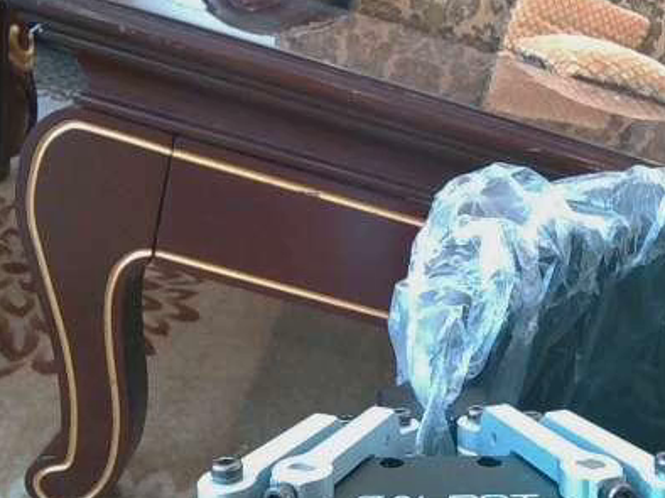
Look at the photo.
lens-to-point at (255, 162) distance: 53.4 centimetres
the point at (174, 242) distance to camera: 56.7 centimetres
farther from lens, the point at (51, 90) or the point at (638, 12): The point at (638, 12)
